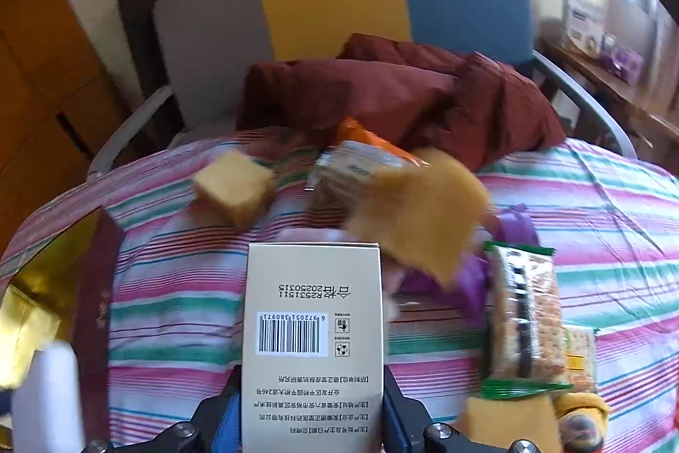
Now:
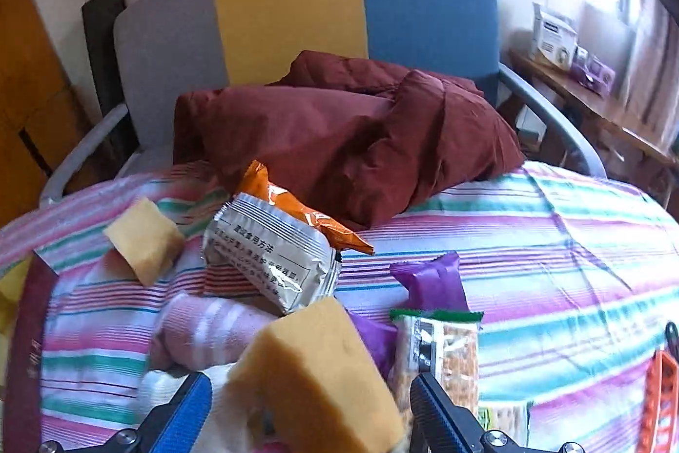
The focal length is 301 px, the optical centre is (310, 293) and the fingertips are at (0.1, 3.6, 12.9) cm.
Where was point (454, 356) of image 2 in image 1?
[540, 278]
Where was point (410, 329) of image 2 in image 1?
[503, 256]
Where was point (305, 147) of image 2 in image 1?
[391, 110]
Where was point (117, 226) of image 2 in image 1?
[209, 175]
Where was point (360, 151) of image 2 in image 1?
[433, 118]
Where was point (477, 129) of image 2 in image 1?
[531, 106]
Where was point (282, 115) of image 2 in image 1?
[365, 82]
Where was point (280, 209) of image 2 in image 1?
[391, 153]
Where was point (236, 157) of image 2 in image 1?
[324, 116]
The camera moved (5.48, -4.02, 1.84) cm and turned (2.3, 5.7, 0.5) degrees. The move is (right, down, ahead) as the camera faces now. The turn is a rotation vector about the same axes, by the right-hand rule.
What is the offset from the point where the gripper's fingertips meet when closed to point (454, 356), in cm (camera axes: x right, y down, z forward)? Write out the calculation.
Match in image 1: (540, 278)
Lens distortion: too large to triangulate
Depth by eye ≈ 15.5 cm
Right of the camera ≈ 8.2 cm
Down from the camera ≈ 3.6 cm
From the fingertips = (right, down, depth) - fingertips = (8.2, 3.6, 15.5) - (0.1, 3.6, 12.9) = (8.1, 0.0, 2.6) cm
Between the fingers? no
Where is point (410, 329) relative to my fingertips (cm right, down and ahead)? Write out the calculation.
Match in image 1: (503, 256)
Lens distortion: too large to triangulate
Depth by eye ≈ 16.9 cm
Right of the camera ≈ 5.9 cm
Down from the camera ≈ 2.1 cm
From the fingertips = (right, down, depth) - fingertips = (5.9, 2.1, 16.9) - (0.1, 3.6, 12.9) = (5.8, -1.5, 4.0) cm
Between the fingers? no
